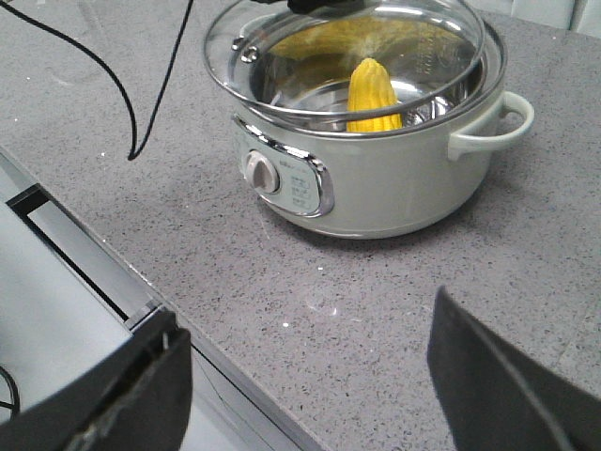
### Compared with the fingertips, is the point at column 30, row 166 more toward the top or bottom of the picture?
top

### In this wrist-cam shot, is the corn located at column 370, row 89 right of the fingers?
yes

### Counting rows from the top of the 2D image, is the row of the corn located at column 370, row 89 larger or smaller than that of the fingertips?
smaller

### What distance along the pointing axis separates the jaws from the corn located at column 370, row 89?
0.355 meters

